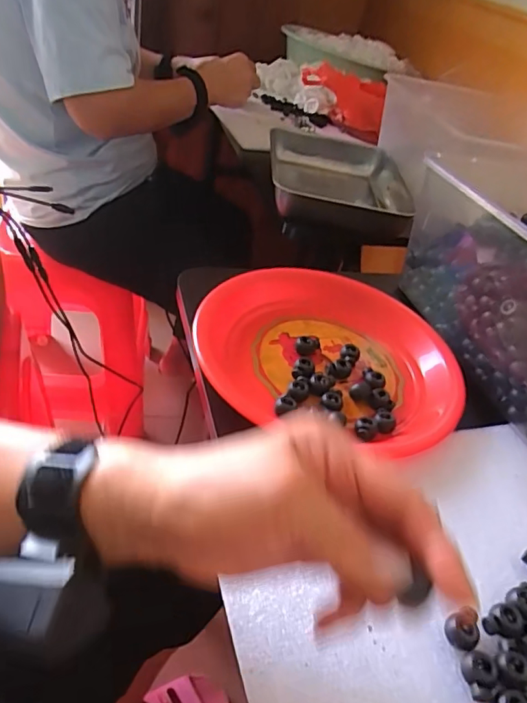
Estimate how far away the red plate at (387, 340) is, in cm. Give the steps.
Endpoints: (192, 324), (465, 393)
True size ≈ 24.6 cm
Apparent size = √((465 - 192)² + (393 - 324)²) = 282 px
Focal length ≈ 510 px
Distance = focal length · true size / apparent size = 510 · 24.6 / 282 = 44.5 cm
